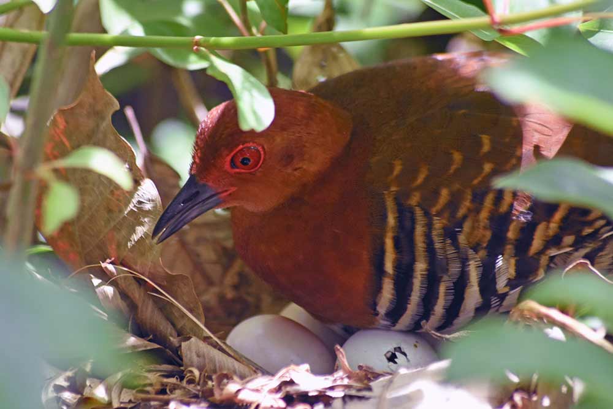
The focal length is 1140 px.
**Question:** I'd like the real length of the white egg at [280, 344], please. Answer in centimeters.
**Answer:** 3.2 cm

